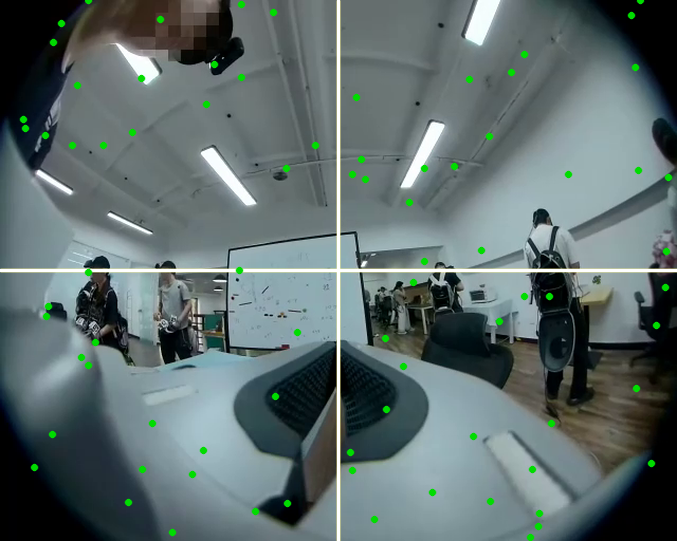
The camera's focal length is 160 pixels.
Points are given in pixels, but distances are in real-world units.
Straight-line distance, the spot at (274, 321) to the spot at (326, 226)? 2.64 m
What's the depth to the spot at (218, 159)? 1.43 m
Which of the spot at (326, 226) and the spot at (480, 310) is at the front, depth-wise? the spot at (480, 310)
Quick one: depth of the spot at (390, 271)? 5.43 m
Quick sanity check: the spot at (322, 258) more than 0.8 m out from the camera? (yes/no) yes
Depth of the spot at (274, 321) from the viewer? 1.18 m
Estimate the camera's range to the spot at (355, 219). 3.54 m
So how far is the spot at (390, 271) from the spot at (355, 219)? 2.69 m
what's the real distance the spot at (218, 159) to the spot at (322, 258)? 1.75 m
